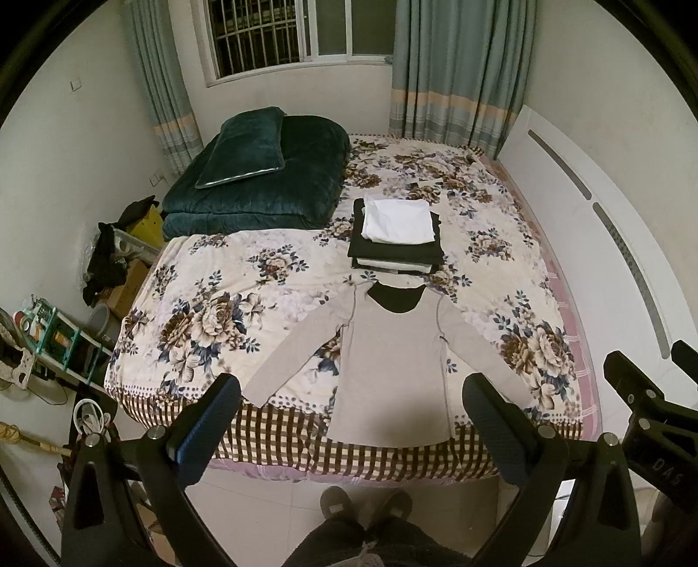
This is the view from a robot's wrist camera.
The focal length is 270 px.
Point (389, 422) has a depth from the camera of 25.6 in.
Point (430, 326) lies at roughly 32.2 in from the camera.
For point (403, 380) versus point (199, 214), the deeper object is point (199, 214).
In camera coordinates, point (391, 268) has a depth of 35.9 in.
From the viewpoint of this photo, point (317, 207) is 39.4 in away.
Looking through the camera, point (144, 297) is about 34.6 in away.
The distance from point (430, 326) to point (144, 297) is 44.4 in.
